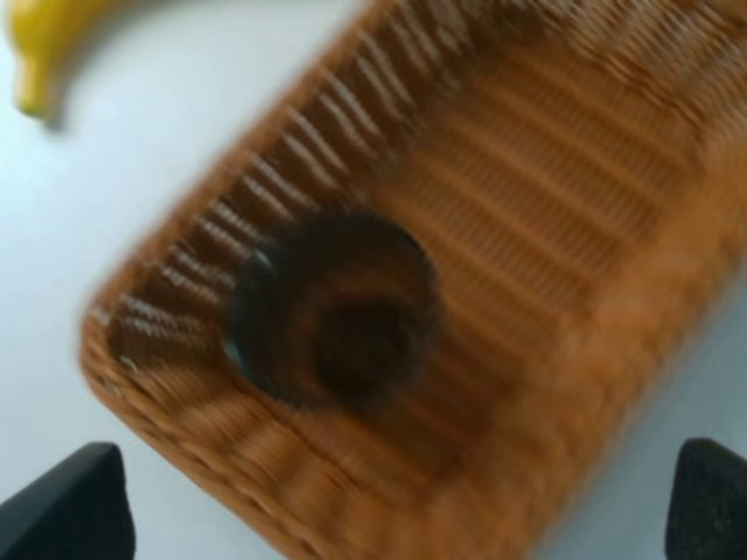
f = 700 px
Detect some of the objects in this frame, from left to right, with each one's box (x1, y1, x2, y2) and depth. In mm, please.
- yellow banana: [9, 0, 119, 118]; 366 mm
- brown wicker basket: [82, 0, 747, 560]; 333 mm

